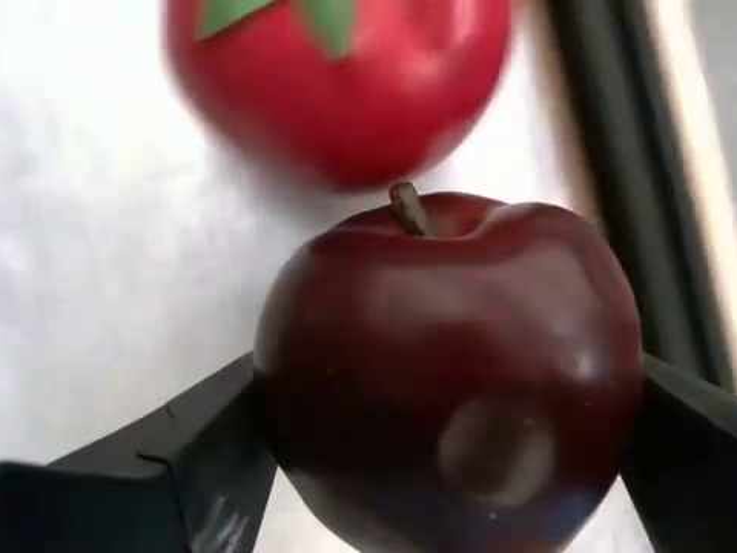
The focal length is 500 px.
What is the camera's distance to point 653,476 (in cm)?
8.0

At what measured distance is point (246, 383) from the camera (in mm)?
85

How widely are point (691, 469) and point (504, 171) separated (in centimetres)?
10.5

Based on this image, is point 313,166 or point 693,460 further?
point 313,166

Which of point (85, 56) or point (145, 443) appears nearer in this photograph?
point (145, 443)

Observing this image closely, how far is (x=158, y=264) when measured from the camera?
0.15 m

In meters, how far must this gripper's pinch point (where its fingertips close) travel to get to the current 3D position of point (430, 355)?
0.04

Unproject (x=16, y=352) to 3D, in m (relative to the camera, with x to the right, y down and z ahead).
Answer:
(-0.099, 0.021, 0.145)

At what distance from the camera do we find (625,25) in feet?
0.47

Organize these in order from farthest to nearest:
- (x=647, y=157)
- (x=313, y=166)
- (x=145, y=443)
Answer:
(x=647, y=157) → (x=313, y=166) → (x=145, y=443)

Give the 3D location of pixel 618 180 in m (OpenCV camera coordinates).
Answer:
(0.075, -0.029, 0.147)

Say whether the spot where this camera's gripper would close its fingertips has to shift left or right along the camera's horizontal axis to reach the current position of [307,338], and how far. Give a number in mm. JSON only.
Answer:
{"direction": "left", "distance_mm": 25}

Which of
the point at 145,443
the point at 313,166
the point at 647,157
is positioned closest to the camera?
the point at 145,443

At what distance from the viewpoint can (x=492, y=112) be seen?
15.5 cm

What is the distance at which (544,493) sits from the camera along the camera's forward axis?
7.2 cm

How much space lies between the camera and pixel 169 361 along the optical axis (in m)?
0.15

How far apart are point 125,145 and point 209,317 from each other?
5.5 cm

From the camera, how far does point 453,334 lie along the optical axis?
0.221 feet

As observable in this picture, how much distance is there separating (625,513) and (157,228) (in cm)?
17.2

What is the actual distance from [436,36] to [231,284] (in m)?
0.09

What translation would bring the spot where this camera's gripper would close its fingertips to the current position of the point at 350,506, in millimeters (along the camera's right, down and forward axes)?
(-19, 17, -30)

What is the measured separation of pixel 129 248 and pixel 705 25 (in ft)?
0.68

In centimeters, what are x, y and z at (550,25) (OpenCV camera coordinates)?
(5.8, -8.0, 15.6)

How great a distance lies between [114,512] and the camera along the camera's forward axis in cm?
5.1

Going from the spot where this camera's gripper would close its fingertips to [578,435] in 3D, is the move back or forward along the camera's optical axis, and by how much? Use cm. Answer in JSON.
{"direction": "back", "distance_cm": 3.9}

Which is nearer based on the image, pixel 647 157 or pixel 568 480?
pixel 568 480

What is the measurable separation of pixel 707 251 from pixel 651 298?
0.02 m
